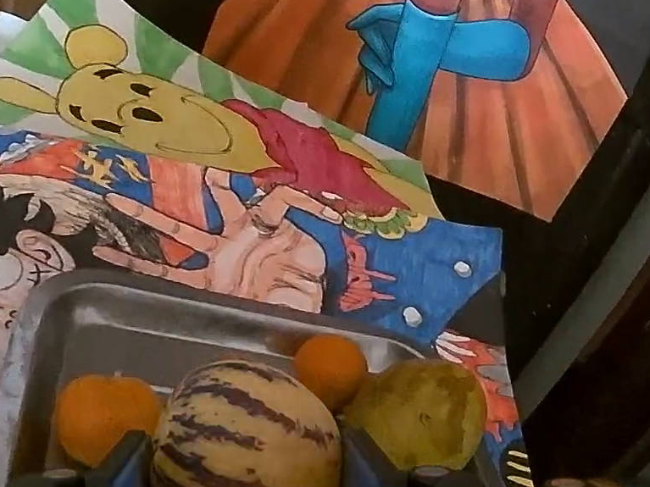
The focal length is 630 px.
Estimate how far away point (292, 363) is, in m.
0.272
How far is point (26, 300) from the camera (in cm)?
24.9
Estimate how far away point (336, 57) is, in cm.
75.7
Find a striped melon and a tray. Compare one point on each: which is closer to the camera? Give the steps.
Striped melon: pixel (247, 461), depth ≈ 12.6 cm
Tray: pixel (86, 323), depth ≈ 26.2 cm
Compare the depths: 12.6 < 26.2
Answer: striped melon
